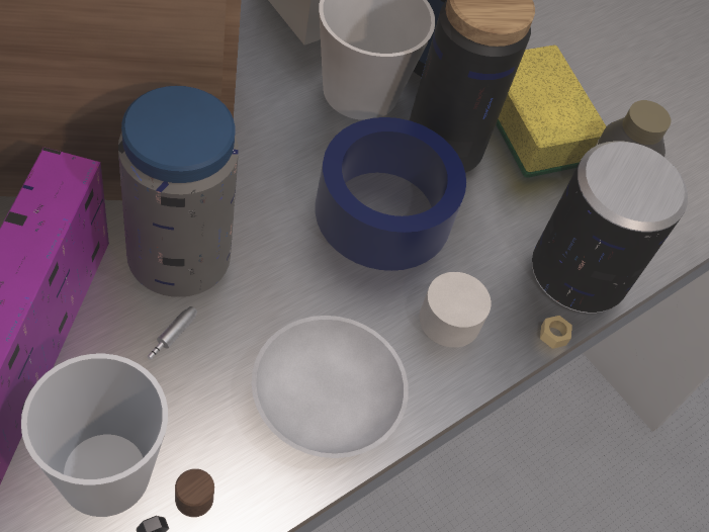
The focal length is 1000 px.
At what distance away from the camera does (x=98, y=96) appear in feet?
2.047

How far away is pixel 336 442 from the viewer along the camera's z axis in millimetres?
629

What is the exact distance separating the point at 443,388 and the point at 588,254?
0.132m

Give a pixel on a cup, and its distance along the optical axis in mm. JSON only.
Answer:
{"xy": [96, 431], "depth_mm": 607}

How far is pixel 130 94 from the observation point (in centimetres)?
62.4

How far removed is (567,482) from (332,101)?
841 millimetres

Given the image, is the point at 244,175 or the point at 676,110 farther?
the point at 676,110

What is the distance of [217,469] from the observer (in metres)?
0.614

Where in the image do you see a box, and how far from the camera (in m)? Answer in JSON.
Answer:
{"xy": [18, 314], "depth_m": 0.552}

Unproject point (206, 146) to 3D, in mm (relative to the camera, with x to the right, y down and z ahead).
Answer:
(-85, -69, 573)

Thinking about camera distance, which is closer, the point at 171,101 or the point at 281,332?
the point at 171,101

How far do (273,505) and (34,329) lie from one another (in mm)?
177

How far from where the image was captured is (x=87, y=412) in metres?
0.589

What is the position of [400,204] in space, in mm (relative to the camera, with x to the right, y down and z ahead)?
(34, -46, 749)

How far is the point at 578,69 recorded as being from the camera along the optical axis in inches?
33.80

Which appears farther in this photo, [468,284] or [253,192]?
[253,192]

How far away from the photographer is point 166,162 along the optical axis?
0.563m

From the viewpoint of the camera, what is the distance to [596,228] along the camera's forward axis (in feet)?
2.111

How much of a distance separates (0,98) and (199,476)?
0.870 ft

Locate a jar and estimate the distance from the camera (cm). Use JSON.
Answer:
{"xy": [473, 62], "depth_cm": 66.6}

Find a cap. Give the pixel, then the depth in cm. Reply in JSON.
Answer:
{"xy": [454, 309], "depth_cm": 67.0}
